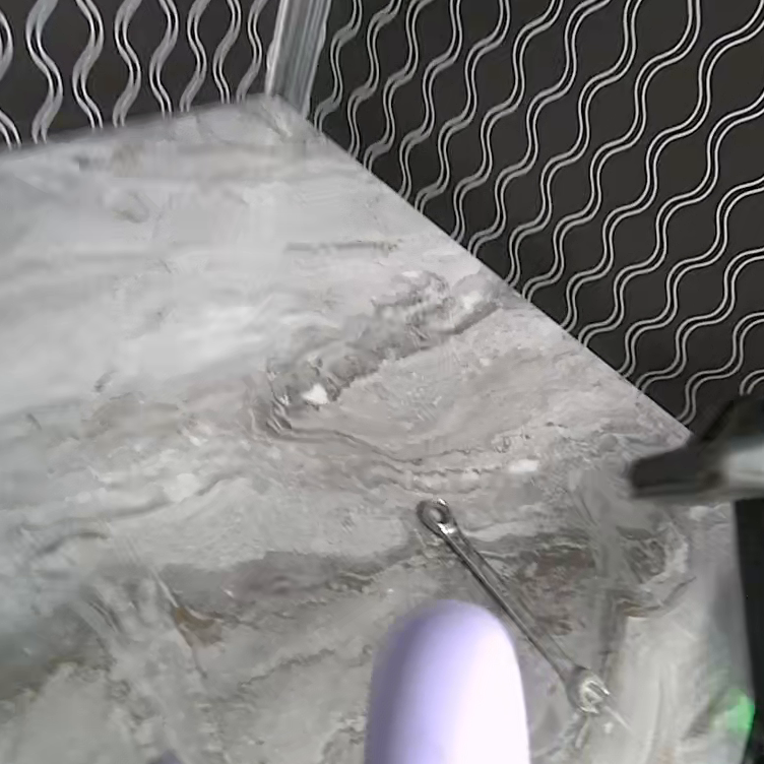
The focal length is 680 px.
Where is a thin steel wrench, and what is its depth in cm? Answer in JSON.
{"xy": [587, 690], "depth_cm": 46.6}
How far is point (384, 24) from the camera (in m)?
0.740
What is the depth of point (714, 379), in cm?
71.1
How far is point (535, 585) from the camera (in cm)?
50.3
